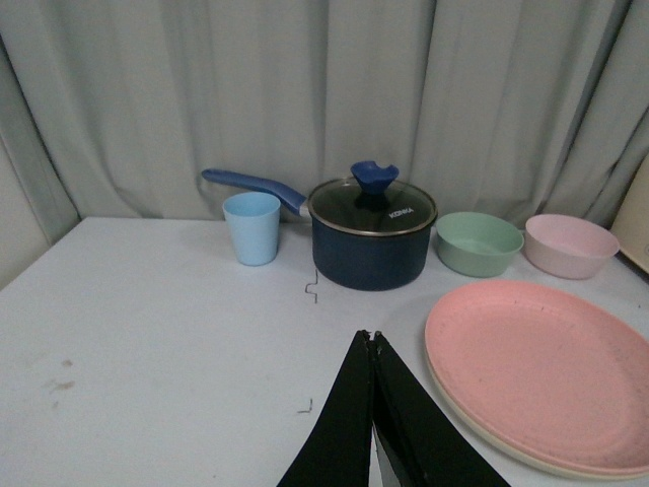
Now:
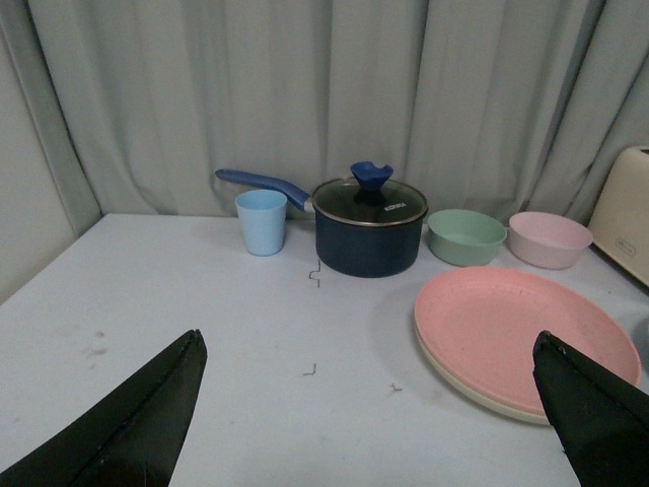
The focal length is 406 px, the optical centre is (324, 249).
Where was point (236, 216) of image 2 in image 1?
[225, 222]
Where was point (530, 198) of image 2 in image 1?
[548, 199]
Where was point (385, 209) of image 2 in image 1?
[390, 216]
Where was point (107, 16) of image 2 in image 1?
out of view
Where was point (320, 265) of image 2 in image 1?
[318, 276]
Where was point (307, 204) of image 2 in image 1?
[303, 208]
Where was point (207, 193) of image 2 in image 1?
[193, 195]
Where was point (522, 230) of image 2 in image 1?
[540, 236]
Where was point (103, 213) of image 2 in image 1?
[81, 217]
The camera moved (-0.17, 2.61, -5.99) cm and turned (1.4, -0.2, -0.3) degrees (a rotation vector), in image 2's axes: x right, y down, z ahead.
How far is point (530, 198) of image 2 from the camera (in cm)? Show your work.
In image 1: (548, 199)
Lens distortion: small
With the camera's turn undone = (548, 199) rotated by (-1.4, 0.2, 0.3) degrees = (549, 210)
Shift in x = 549 - 530 = 19 px
Pixels from centre = 549 - 324 = 225 px
Depth = (focal length × move right - pixels from centre × move ahead) / shift = (406 × (-0.17) - 225 × (-5.99)) / 19 = (-69.02 - (-1347.75)) / 19 = 1278.73 / 19 = 67.3 cm
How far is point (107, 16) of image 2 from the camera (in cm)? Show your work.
In image 1: out of view, so can't triangulate
Depth by eye ≈ 54.2 cm
